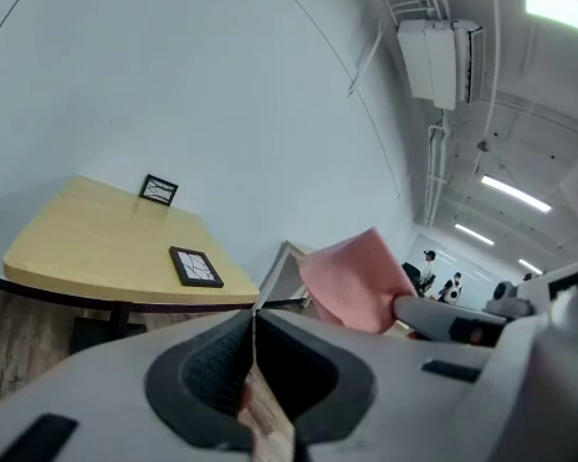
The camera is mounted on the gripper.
**How far does the point at (165, 244) lie from the point of view of this shot?**
46.3 cm

**At what distance from the camera does the point at (363, 371) appear?**
5.4 cm

**Between the point at (303, 127) and the point at (123, 324), which is nearer the lens?**
the point at (123, 324)

**the point at (159, 288) further from lens than the point at (404, 230)
Write 1 for yes and 0 for no.**
0

**Checking: how far is the point at (131, 154) from my camera right now?**
54.3 cm

